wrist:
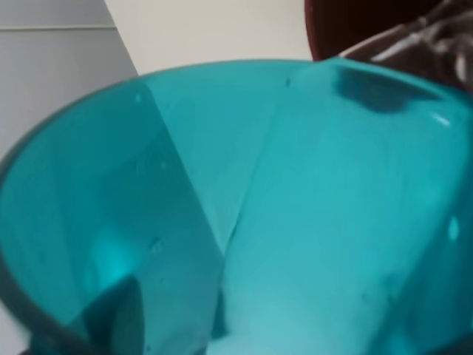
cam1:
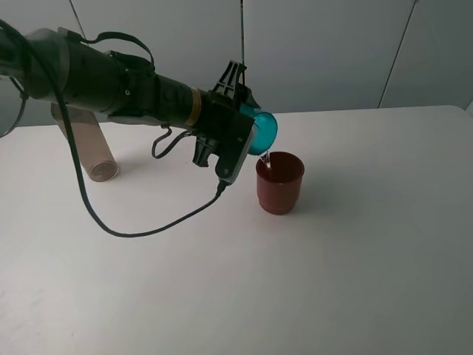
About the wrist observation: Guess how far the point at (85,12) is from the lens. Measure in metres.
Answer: 0.512 meters
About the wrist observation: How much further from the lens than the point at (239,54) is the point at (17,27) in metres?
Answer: 0.144 meters
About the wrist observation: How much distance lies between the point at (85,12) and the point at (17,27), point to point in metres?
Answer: 0.077 meters
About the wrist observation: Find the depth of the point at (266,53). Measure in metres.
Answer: 0.301 meters
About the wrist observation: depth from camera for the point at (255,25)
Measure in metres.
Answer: 0.304 meters
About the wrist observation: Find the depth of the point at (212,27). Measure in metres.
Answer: 0.346 meters
